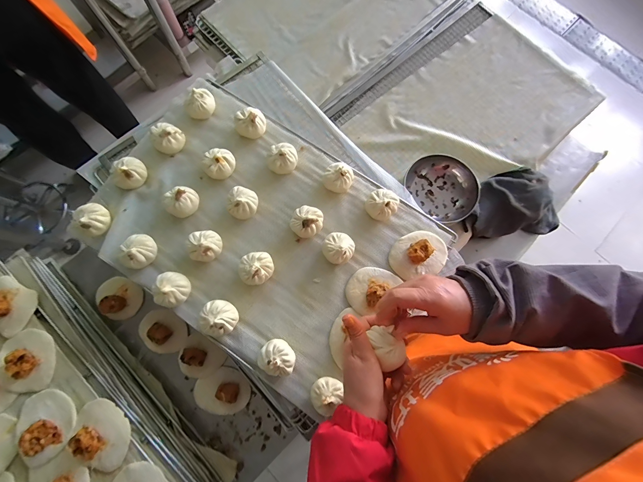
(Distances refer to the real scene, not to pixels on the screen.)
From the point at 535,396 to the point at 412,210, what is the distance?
351 mm

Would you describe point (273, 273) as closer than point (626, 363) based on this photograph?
No

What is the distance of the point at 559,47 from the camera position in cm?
183.2

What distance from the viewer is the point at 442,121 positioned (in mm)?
661

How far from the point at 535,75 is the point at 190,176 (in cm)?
82.8

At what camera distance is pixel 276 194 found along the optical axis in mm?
529

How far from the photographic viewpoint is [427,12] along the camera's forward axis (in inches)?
28.99

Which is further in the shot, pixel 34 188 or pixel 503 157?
pixel 34 188

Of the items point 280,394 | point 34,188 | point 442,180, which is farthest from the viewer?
point 34,188

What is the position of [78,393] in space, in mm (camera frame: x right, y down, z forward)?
(-415, 261, 481)

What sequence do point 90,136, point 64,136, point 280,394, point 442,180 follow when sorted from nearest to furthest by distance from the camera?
1. point 280,394
2. point 442,180
3. point 64,136
4. point 90,136

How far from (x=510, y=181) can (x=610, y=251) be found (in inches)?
68.57

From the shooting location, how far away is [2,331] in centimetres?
49.1

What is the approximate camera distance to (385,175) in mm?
555

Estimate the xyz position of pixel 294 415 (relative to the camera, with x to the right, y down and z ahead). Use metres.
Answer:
(-0.044, 0.281, 0.455)

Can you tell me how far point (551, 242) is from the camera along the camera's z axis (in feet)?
4.689

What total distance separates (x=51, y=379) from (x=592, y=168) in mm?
1227

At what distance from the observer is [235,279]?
1.610ft

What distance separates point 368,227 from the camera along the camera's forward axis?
515 mm

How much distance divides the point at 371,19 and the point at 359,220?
56.9cm

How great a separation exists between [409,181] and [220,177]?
378 millimetres

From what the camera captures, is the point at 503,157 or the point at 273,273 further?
the point at 503,157

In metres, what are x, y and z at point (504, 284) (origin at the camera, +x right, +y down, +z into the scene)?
(0.199, 0.048, 0.307)
